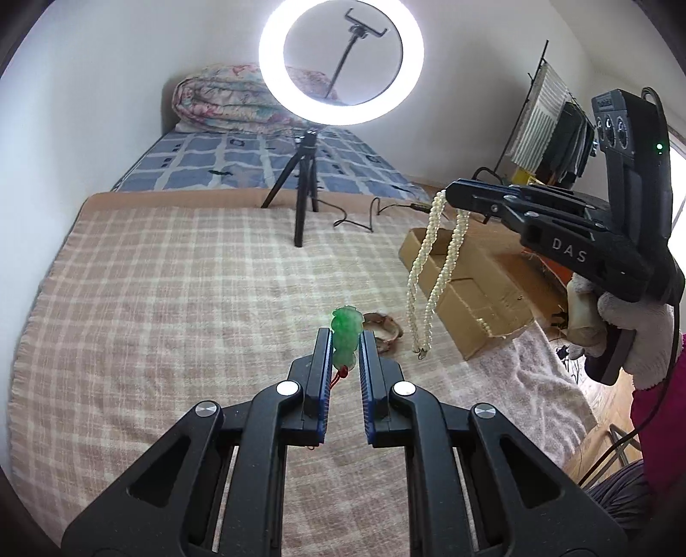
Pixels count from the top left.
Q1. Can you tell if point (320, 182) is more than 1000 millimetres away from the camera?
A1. No.

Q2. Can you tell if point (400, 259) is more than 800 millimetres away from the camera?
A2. No.

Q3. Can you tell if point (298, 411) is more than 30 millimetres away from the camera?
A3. Yes.

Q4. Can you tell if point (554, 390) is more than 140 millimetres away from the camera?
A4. Yes.

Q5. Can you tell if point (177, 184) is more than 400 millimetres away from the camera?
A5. Yes.

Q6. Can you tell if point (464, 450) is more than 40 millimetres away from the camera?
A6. Yes.

